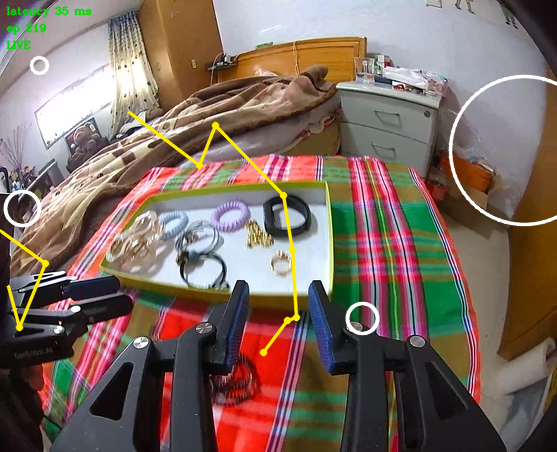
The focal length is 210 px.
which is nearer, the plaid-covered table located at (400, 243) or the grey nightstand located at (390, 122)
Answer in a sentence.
That's the plaid-covered table.
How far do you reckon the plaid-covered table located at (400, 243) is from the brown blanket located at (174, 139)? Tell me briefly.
Approximately 621 mm.
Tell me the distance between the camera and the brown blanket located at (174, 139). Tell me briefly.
538 mm or so.
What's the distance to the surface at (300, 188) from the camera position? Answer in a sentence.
That's 259 mm.
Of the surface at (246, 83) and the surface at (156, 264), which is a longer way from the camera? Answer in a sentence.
The farther one is the surface at (246, 83).
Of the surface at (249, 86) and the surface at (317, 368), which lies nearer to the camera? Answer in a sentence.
That would be the surface at (317, 368).
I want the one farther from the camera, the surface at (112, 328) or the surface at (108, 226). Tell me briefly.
The surface at (108, 226), I'd say.
